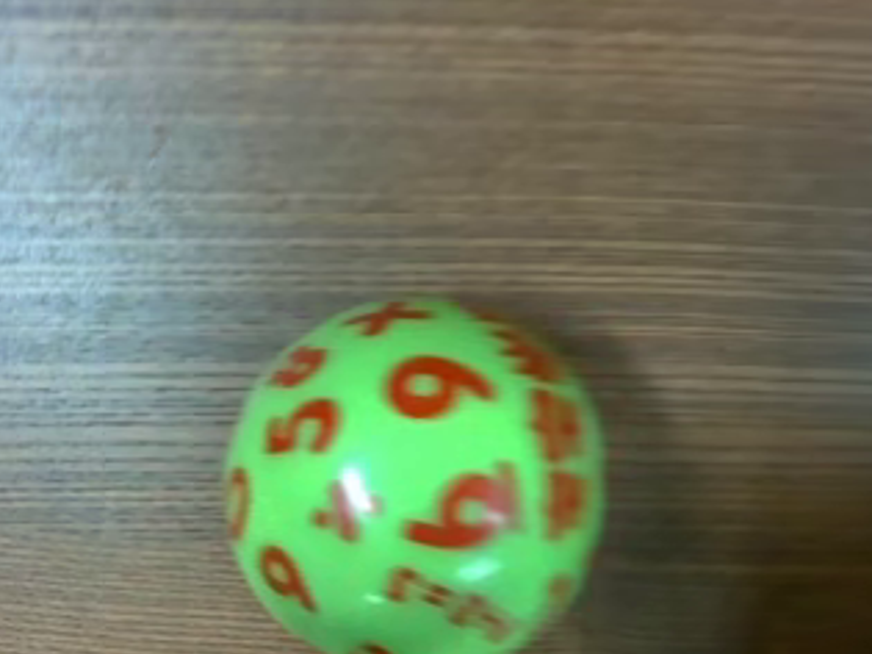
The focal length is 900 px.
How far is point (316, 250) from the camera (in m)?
0.19
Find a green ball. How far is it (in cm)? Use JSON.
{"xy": [419, 450], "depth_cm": 13.0}
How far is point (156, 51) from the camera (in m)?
0.18
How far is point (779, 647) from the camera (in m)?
0.20
